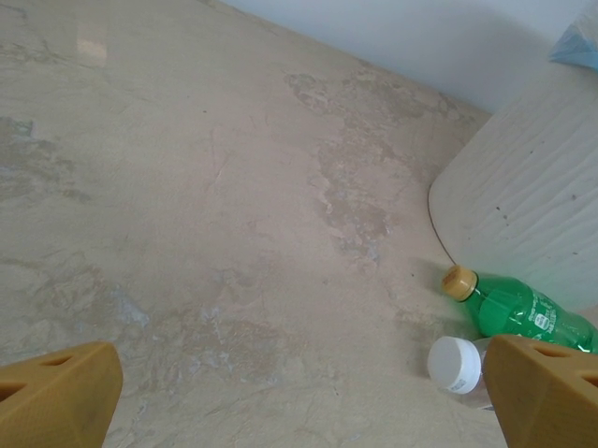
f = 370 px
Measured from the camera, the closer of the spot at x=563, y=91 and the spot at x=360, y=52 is the spot at x=563, y=91.
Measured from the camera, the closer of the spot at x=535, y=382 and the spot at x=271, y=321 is the spot at x=535, y=382.
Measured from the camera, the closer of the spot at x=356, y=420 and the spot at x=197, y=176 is the spot at x=356, y=420.
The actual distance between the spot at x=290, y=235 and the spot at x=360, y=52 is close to 44 cm.
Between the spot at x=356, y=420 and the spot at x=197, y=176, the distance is 24 cm.
